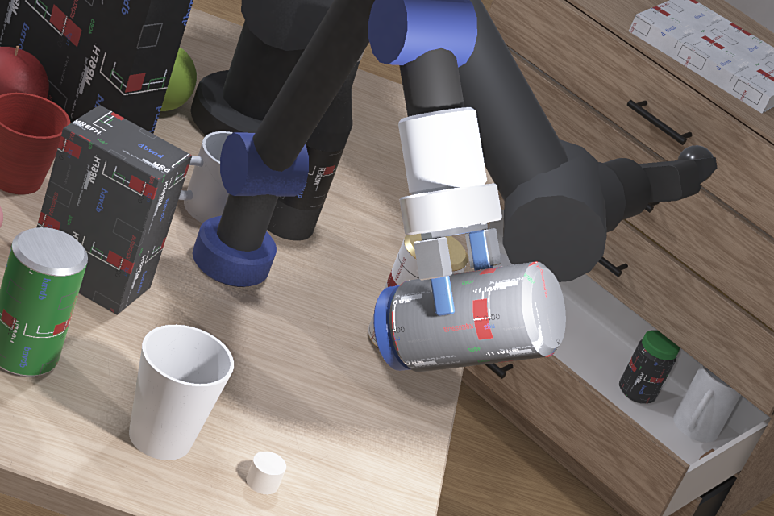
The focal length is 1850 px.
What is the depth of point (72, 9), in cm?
193.7
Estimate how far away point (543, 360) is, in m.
2.712
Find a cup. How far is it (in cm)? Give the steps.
Pixel: (28, 140)
Opposite edges: (35, 95), (35, 191)
Apparent size = 191 − 95 = 96 px
Real size ≈ 9.8 cm
Distance from the camera = focal length × real size / apparent size = 1850 × 9.8 / 96 = 188.9 cm
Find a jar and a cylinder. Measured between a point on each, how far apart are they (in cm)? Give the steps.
Jar: pixel (478, 322), depth ≈ 146.6 cm
Cylinder: pixel (266, 472), depth ≈ 160.6 cm
Gap across the image ≈ 22.3 cm
Depth gap = 160.6 − 146.6 = 14.0 cm
Total distance = √(gap across the image² + depth gap²) = √(22.3² + 14.0²) = 26.3 cm
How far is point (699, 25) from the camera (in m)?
2.815
